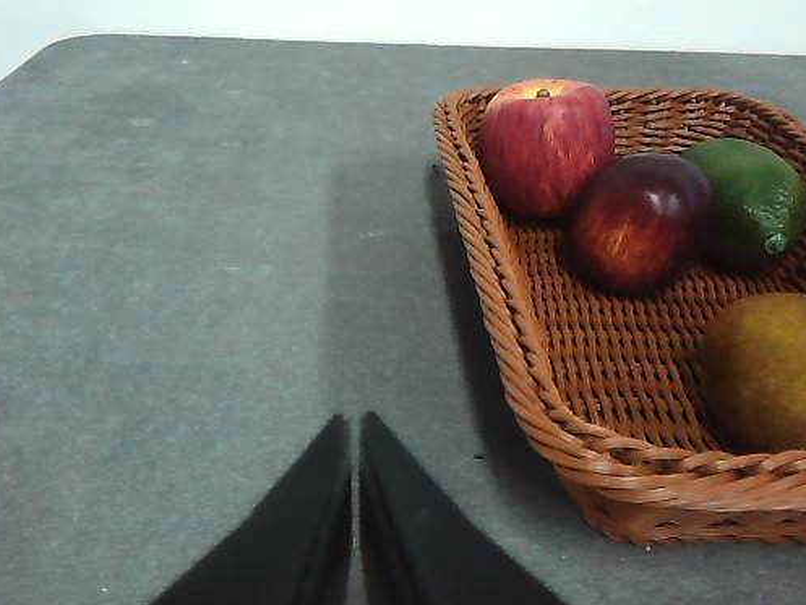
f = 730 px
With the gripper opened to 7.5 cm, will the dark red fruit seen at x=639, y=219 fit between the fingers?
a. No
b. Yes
b
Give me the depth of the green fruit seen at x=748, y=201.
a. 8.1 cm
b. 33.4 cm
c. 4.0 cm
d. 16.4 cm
b
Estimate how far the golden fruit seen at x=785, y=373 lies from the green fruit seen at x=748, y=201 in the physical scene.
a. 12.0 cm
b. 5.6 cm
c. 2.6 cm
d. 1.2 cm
a
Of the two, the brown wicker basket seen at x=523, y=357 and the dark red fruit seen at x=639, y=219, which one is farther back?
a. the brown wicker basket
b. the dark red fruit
b
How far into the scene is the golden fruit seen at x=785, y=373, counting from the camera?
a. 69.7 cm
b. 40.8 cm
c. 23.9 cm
c
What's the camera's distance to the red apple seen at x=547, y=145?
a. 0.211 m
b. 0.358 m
b
